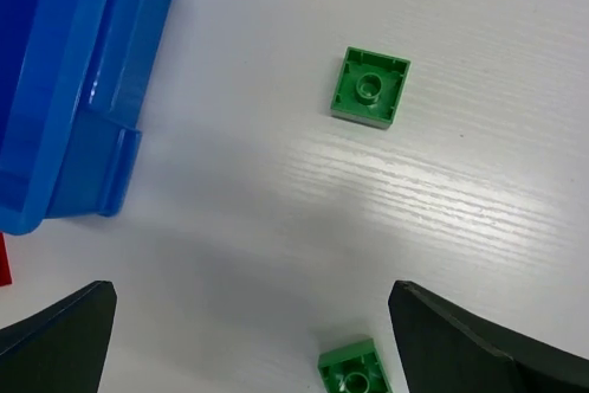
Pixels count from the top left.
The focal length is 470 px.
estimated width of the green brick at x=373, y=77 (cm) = 3.1
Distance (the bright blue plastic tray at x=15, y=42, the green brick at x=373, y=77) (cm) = 21.3
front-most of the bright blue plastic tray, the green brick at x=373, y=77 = green brick
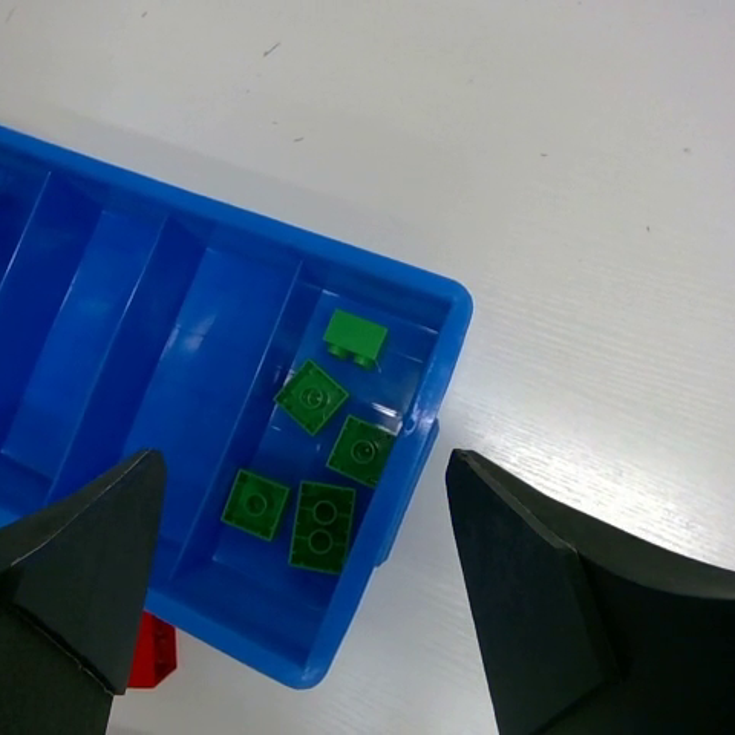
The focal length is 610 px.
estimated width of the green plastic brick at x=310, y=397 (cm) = 3.0
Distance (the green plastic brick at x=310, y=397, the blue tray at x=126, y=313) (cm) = 11.1
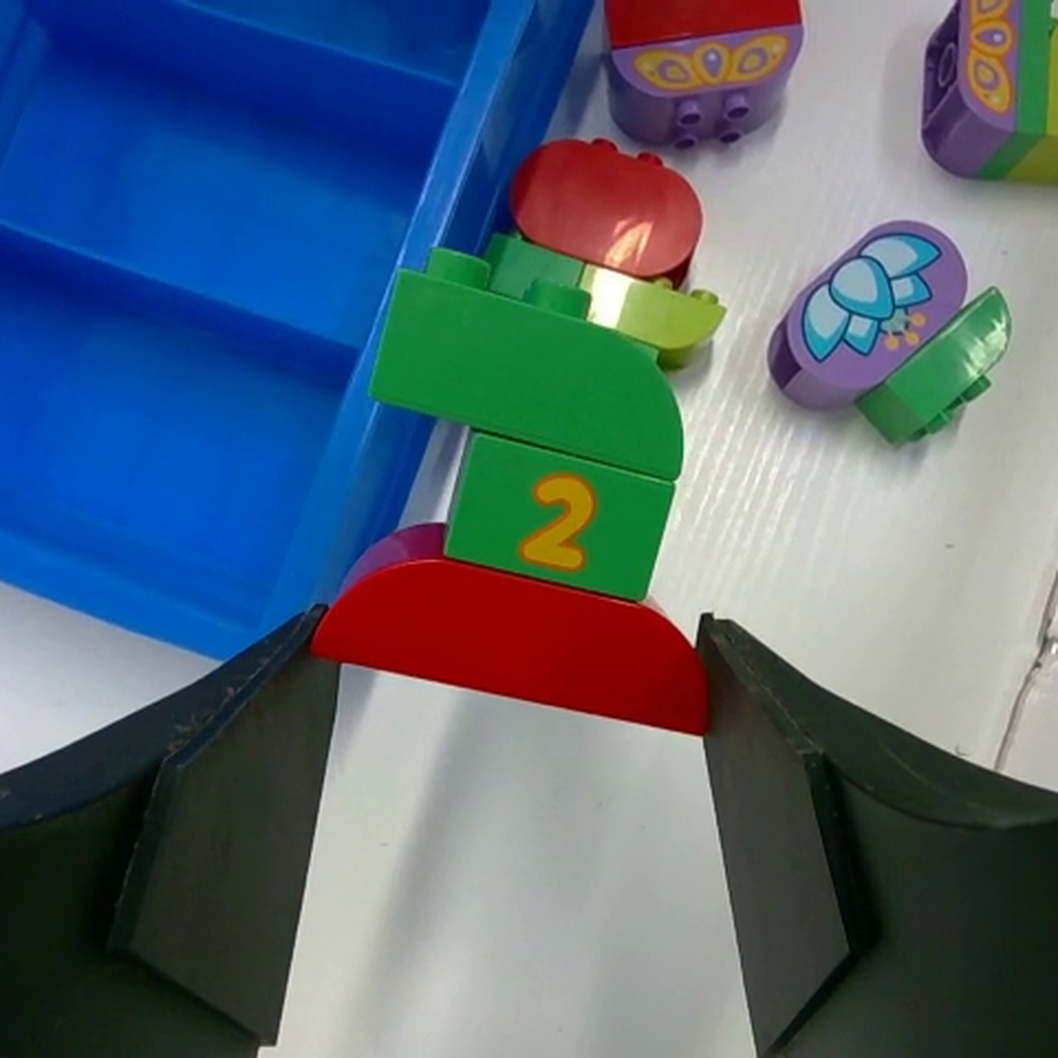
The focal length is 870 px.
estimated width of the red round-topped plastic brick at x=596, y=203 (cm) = 3.8
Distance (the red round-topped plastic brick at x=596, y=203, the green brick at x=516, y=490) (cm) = 18.1
